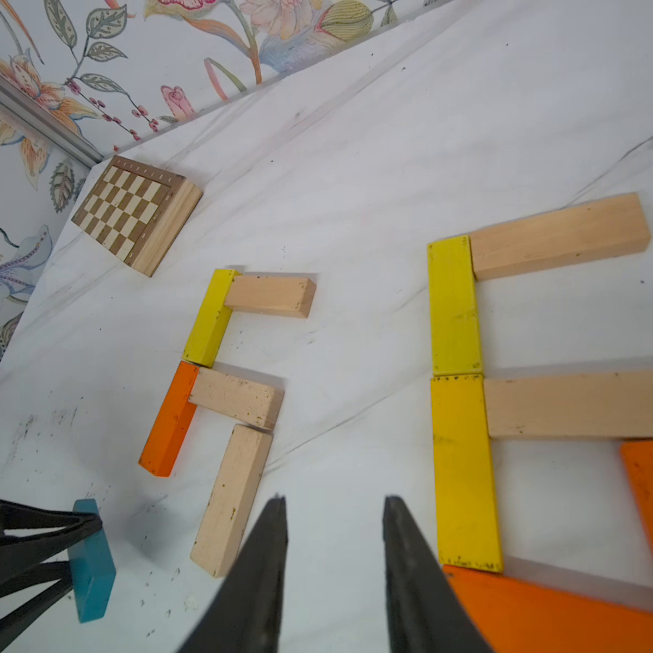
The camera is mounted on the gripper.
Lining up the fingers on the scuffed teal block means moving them 16 cm left and 16 cm down.
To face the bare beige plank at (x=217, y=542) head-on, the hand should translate 8 cm left and 15 cm down.
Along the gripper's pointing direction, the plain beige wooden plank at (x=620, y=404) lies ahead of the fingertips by 8 cm.
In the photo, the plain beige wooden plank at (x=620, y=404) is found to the right of the gripper.
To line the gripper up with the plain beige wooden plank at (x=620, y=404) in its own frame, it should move 14 cm right and 3 cm down.
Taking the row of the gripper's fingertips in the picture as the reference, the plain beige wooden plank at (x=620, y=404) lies above it.
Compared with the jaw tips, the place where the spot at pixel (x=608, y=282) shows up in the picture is higher.
